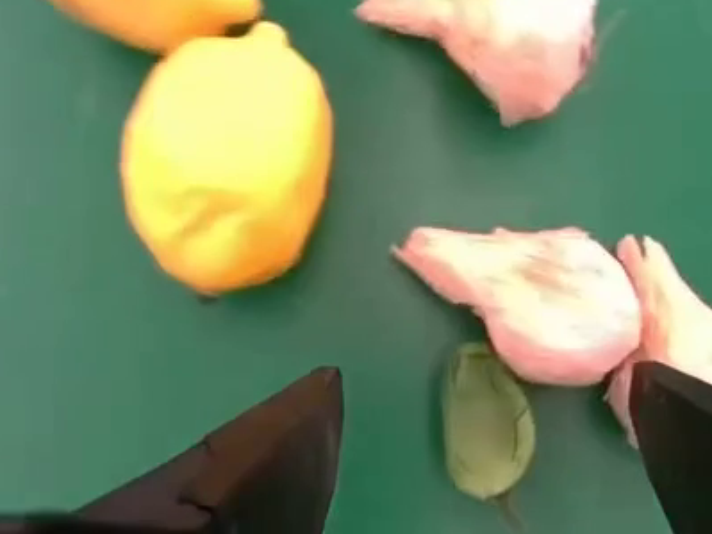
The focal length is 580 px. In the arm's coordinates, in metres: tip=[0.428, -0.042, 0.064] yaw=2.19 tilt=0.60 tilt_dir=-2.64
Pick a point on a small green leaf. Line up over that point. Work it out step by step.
Small green leaf: at (488, 424)
Going straight down, the gripper lands at: (438, 412)
Gap right in the picture ≈ 0.014 m
Gap up in the picture ≈ -0.004 m
Picture right, in the arm's axes = (cos(yaw), sin(yaw)) = (cos(2.19), sin(2.19)) = (-0.580, 0.814)
Picture up, in the arm's axes = (-sin(yaw), cos(yaw)) = (-0.814, -0.580)
Move = gap right × picture right + gap up × picture up = 0.014 × (-0.580, 0.814) + (-0.004) × (-0.814, -0.580) = (-0.005, 0.014) m
Target = tip + move = (0.428, -0.042) + (-0.005, 0.014) = (0.423, -0.028) m
Distance to move = √((-0.005)² + 0.014²) = 0.015 m
Lined up to begin with (within 0.02 m)? 0.015 < 0.02, so yes
